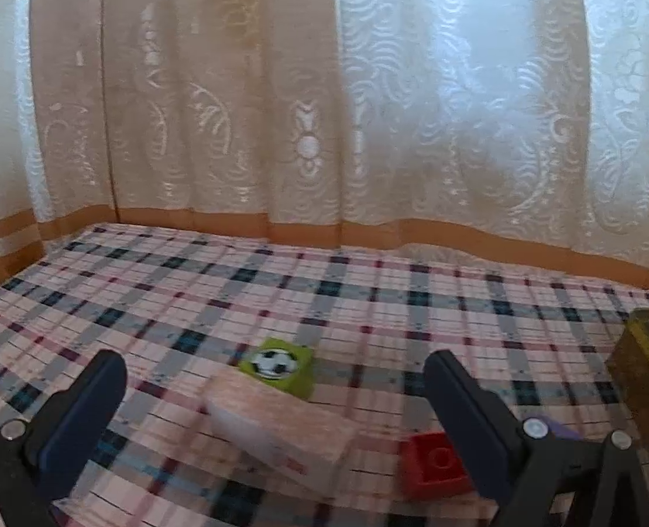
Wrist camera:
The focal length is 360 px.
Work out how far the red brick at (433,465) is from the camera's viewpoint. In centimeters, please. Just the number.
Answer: 15.1
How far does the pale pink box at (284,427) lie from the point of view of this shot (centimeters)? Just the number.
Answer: 14.7
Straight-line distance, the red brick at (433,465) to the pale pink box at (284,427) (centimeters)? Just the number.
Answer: 7.7
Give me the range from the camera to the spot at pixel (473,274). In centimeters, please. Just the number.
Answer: 36.3
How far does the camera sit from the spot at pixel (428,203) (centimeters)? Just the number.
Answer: 38.7
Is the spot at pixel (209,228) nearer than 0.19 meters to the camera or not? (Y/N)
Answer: N.
